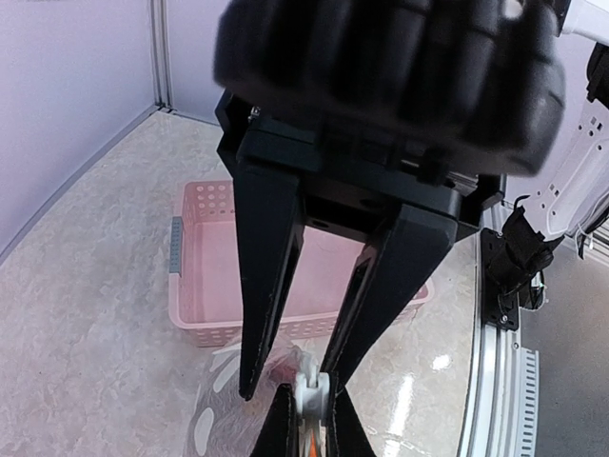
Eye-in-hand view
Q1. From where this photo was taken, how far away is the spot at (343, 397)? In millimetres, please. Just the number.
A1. 82

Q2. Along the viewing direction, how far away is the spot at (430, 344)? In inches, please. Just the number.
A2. 16.4

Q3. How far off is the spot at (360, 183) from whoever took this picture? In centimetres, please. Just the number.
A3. 9.4

